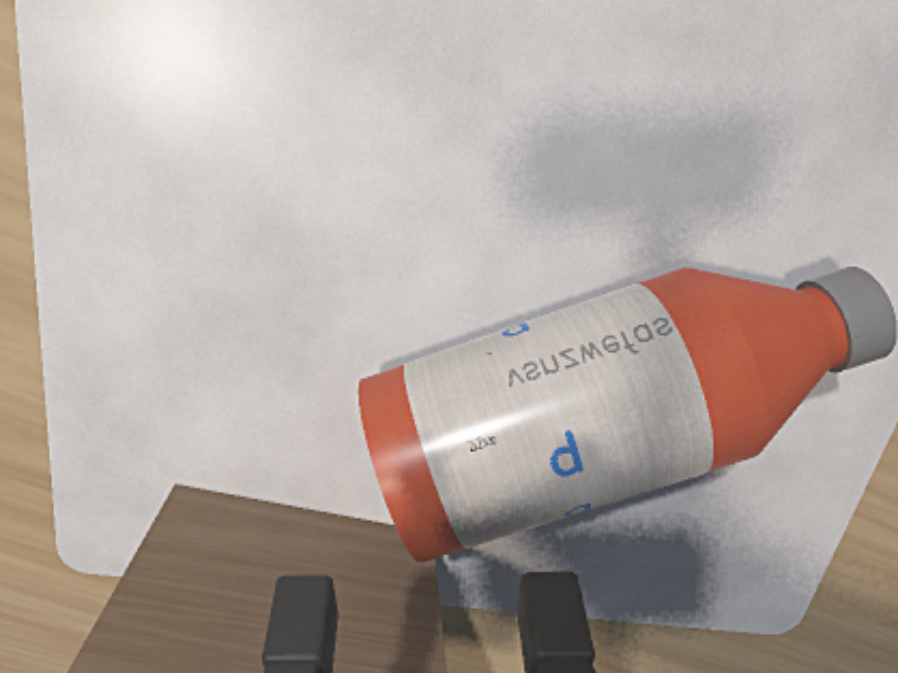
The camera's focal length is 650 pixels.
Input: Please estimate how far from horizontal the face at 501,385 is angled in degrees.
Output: 52
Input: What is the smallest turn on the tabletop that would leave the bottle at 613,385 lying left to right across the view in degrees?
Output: 18
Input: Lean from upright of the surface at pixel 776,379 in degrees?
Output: 58
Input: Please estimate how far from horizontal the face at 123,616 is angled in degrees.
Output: 90
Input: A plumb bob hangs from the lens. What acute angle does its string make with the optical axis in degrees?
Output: 19
